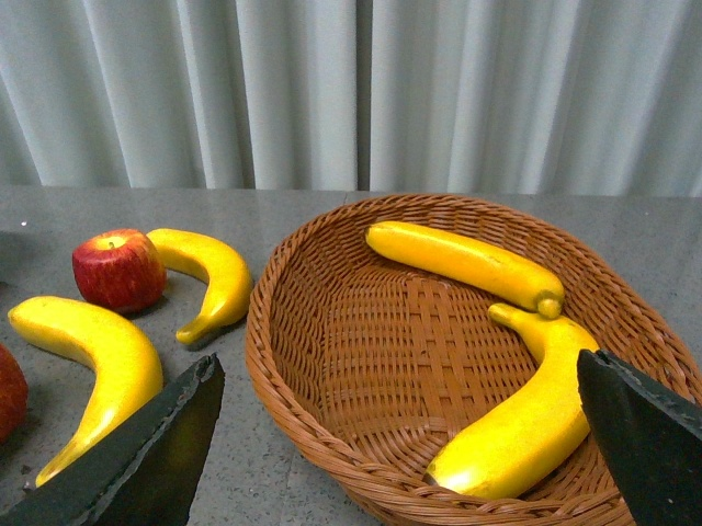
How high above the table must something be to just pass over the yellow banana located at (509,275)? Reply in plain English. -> It reaches 0.056 m.
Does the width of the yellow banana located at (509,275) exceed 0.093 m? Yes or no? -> no
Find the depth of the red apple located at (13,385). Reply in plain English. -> That's 0.267 m.
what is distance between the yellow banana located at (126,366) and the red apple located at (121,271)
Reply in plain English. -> Estimated: 0.109 m.
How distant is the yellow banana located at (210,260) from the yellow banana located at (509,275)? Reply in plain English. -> About 0.263 m apart.
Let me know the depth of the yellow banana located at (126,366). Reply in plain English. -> 0.277 m, roughly.
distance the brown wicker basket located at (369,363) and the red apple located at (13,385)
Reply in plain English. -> It's about 0.227 m.
